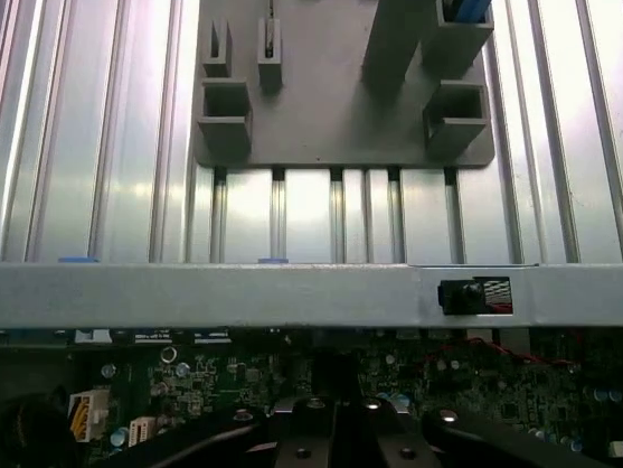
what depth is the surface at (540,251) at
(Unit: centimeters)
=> approximately 29.5 centimeters
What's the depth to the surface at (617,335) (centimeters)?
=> approximately 26.3 centimeters
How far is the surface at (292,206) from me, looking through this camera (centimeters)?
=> approximately 29.6 centimeters
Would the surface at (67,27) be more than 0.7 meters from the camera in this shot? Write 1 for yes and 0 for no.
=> 0
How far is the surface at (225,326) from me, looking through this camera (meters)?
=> approximately 0.112 meters
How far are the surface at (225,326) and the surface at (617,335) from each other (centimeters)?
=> approximately 26.0 centimeters
